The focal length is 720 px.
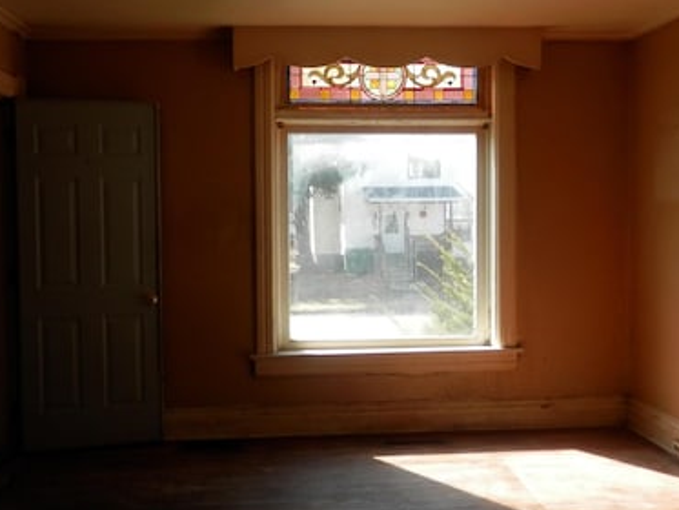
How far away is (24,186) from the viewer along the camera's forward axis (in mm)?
4017

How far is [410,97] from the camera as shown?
4.48 metres

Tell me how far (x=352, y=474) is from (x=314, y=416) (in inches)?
27.3

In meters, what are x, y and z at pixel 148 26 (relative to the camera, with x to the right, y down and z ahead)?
(-1.09, -1.31, 4.07)

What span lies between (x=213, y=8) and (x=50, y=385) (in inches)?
90.7

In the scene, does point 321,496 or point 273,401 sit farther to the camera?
point 273,401

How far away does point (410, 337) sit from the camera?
4.57 meters

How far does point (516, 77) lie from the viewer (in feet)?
14.5

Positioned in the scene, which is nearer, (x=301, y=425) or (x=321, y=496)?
(x=321, y=496)

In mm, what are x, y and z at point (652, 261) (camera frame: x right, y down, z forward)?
(1842, 36, 4294)

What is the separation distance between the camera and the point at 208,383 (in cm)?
435

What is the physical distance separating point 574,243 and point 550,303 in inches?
15.8

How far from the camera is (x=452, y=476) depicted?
373 centimetres

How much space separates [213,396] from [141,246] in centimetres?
100

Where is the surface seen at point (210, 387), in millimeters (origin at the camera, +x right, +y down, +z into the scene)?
(-781, 795, 4347)

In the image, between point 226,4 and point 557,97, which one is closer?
point 226,4

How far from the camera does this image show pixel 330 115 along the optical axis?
4394 mm

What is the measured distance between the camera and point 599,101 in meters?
4.49

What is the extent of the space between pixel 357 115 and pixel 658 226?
1.88m

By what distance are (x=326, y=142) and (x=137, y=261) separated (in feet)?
4.43

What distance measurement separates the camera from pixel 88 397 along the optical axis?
13.6 ft
